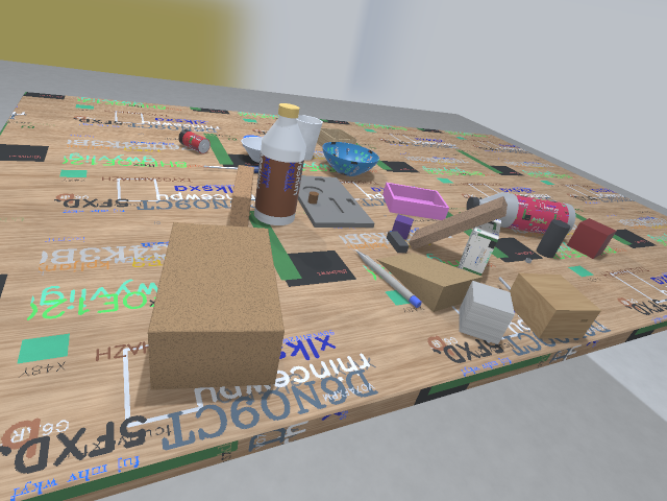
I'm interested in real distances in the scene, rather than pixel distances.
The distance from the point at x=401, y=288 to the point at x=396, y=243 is 12.3 centimetres.
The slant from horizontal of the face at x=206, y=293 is 0 degrees.
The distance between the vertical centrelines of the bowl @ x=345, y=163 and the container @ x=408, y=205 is 19.2 centimetres.
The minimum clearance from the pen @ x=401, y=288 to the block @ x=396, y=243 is 6.6 centimetres.
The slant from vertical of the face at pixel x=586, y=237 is 0 degrees.
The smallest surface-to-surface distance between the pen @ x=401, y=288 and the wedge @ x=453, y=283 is 1.0 centimetres.
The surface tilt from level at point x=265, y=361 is 90 degrees.
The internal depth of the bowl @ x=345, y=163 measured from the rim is 4.3 centimetres.
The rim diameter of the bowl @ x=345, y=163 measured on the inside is 12.8 centimetres.
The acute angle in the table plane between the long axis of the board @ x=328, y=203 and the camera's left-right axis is 70 degrees.
